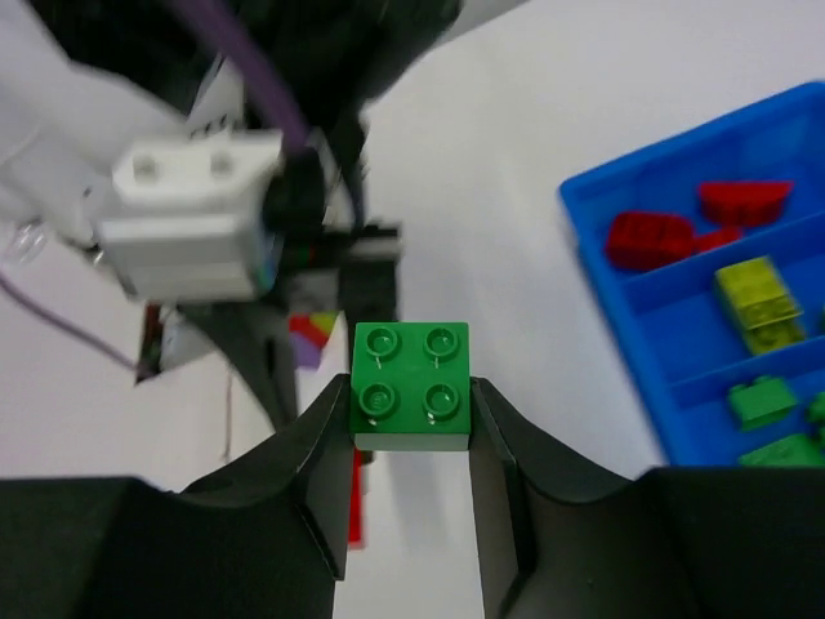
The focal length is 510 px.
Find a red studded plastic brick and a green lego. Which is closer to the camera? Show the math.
Red studded plastic brick: at (752, 203), depth ≈ 38.1 cm
Green lego: at (410, 366), depth ≈ 14.1 cm
Comparison: 14.1 < 38.1
Answer: green lego
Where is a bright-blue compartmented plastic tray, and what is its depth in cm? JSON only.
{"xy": [686, 353], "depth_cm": 37.6}
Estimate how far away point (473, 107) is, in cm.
60.0
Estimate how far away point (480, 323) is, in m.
0.460
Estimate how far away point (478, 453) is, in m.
0.117
